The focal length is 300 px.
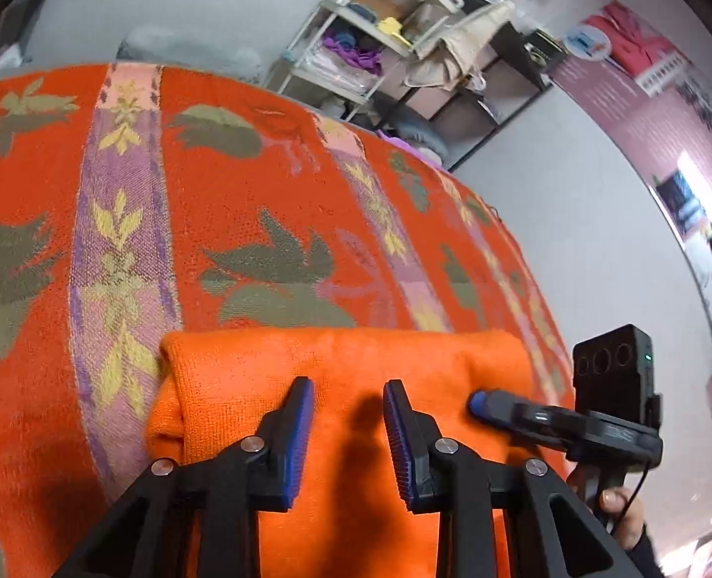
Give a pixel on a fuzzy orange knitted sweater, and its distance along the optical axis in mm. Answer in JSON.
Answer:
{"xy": [349, 353], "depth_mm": 142}

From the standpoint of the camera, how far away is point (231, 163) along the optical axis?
0.210 meters

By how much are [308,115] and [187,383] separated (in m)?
0.330

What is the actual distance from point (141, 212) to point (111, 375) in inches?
3.84

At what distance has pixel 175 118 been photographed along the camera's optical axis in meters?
0.194

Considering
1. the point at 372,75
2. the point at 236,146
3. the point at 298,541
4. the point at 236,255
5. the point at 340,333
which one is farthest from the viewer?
the point at 372,75

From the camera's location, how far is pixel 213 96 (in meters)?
0.238

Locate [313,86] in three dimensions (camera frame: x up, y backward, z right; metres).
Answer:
(0.722, -0.895, -0.143)

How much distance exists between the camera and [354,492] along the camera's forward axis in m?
0.116

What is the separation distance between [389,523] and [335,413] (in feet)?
0.206

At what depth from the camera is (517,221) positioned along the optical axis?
45.34 inches

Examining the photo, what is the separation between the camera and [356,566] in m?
0.094

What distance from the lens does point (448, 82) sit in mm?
757

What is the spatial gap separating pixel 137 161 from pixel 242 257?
10.8 cm

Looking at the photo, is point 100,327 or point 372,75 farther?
point 372,75

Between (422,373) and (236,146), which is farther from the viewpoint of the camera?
(236,146)

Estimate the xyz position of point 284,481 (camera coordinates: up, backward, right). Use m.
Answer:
(-0.049, -0.065, -0.018)

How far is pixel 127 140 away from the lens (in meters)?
0.156
